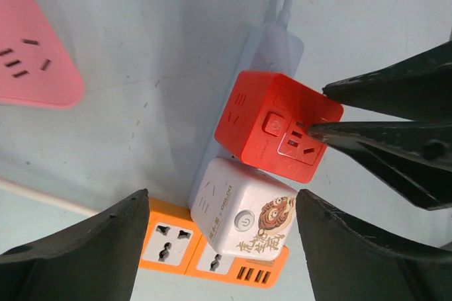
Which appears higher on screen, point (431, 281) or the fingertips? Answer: In the camera image, the fingertips appear higher than point (431, 281).
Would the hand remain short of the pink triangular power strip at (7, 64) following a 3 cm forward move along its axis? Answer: yep
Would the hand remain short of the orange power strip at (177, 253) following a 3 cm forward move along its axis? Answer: nope
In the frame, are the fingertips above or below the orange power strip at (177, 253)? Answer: The fingertips appear above the orange power strip at (177, 253) in the frame.
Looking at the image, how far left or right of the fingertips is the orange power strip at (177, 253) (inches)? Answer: Best guess: 1.5 in to the left.
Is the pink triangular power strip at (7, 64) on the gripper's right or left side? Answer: I'd say left.
